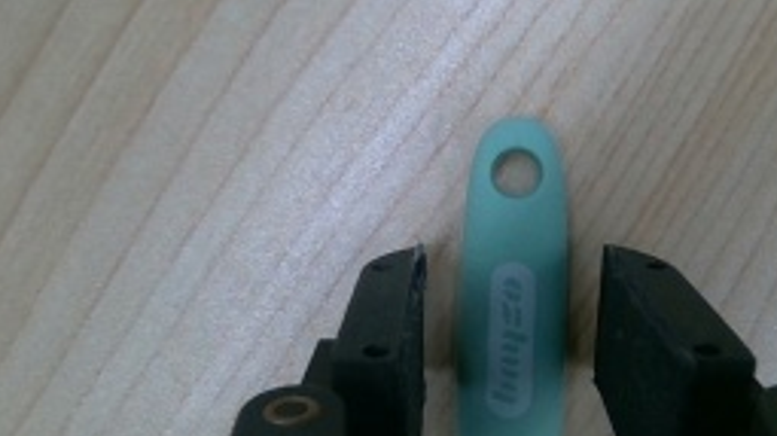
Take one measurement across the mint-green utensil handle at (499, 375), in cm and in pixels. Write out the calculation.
Actual size ≈ 1.6 cm
Edges: (461, 375), (562, 375)
Size in the image = 562 - 461 = 101 px
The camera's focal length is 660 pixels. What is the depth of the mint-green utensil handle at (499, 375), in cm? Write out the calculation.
Distance from the camera = focal length × actual size / size in the image = 660 × 1.6 / 101 = 10.5 cm
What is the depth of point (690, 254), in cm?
11.0
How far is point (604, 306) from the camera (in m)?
0.093
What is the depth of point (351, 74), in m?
0.110
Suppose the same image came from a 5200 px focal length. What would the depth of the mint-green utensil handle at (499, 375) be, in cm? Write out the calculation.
Distance from the camera = focal length × actual size / size in the image = 5200 × 1.6 / 101 = 82.4 cm
